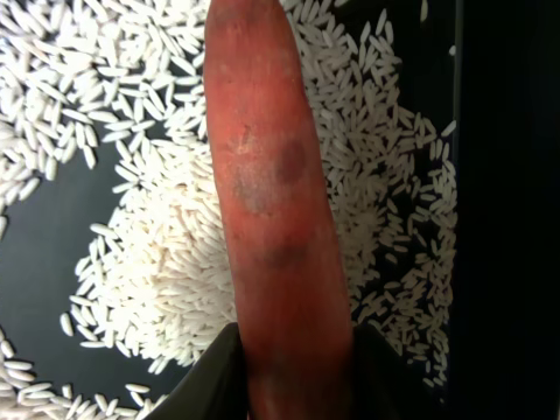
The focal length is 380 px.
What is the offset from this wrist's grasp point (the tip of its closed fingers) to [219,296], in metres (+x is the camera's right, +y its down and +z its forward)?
(-0.023, -0.008, 0.019)

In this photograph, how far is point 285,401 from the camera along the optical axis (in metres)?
0.077

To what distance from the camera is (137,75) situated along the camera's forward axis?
94 millimetres

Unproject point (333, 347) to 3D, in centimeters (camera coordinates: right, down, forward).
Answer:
(1.1, 2.8, 7.8)

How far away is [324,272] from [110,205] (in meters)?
0.059

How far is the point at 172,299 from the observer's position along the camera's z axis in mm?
110

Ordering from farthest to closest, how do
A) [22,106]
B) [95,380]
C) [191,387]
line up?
[95,380] → [22,106] → [191,387]

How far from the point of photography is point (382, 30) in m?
0.108

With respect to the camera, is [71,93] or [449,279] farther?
[449,279]

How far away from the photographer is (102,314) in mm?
107

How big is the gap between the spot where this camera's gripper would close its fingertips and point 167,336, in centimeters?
4.2

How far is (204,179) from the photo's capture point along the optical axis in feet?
0.339

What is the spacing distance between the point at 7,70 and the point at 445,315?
154 mm

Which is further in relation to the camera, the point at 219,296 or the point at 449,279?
the point at 449,279

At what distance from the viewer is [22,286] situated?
0.100 m

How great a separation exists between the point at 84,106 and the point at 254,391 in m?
0.076

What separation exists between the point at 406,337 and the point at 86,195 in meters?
0.117

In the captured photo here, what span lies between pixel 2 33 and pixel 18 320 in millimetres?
69

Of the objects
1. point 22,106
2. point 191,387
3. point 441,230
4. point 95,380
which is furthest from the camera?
point 441,230

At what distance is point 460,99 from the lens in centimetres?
12.1

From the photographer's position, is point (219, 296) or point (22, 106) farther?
point (219, 296)

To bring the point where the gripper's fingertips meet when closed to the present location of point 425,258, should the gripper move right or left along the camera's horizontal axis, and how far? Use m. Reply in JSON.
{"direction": "right", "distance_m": 0.047}

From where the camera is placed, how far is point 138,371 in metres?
0.114

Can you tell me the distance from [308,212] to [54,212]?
0.065m

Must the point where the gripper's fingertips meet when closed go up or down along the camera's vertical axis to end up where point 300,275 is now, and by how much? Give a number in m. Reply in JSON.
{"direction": "up", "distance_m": 0.021}

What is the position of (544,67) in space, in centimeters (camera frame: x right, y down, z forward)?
(9.4, -5.1, 12.7)

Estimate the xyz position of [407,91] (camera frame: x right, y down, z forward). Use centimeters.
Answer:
(4.0, -3.7, 11.5)
